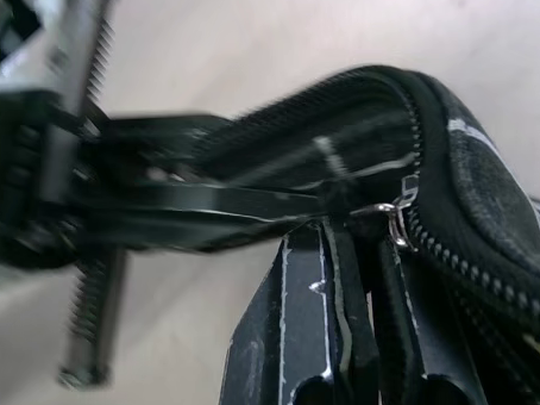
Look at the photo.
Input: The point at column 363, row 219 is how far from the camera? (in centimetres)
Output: Roughly 7.7 cm
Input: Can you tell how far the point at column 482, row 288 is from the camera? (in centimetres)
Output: Roughly 5.6 cm
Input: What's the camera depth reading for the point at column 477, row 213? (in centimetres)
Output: Roughly 6.0 cm
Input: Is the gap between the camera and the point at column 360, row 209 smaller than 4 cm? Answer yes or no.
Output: No
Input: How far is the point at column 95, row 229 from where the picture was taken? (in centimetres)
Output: Roughly 12.9 cm
